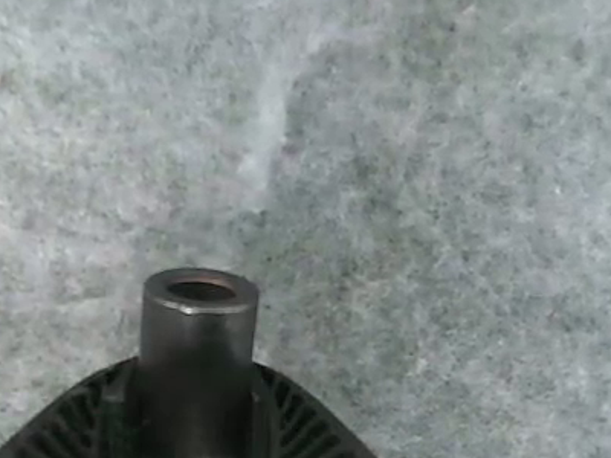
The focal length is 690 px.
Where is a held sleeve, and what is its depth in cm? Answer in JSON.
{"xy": [193, 339], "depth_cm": 11.0}
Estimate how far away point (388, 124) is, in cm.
14.2
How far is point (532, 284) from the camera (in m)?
0.147
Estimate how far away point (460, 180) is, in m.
0.145
